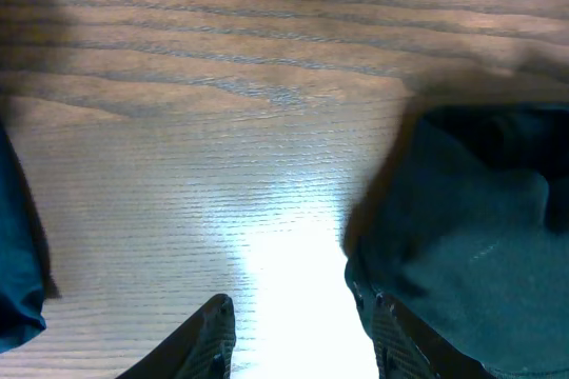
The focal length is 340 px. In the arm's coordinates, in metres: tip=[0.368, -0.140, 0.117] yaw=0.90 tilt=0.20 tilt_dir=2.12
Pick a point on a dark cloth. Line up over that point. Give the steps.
Dark cloth: at (498, 242)
Spot straight below the gripper: (289, 190)
Gap right in the image ≈ 0.100 m
Gap up in the image ≈ -0.010 m
Image right, in the arm's axes = (cos(yaw), sin(yaw)) = (cos(0.90), sin(0.90)) = (0.622, 0.783)
Image up, in the arm's axes = (-sin(yaw), cos(yaw)) = (-0.783, 0.622)
Move = gap right × image right + gap up × image up = 0.100 × (0.622, 0.783) + (-0.010) × (-0.783, 0.622) = (0.070, 0.072) m
Target = tip + move = (0.368, -0.140) + (0.070, 0.072) = (0.438, -0.068) m
Length of the move = √(0.070² + 0.072²) = 0.100 m
Lined up already (within 0.02 m)? 0.100 ≥ 0.02, so no
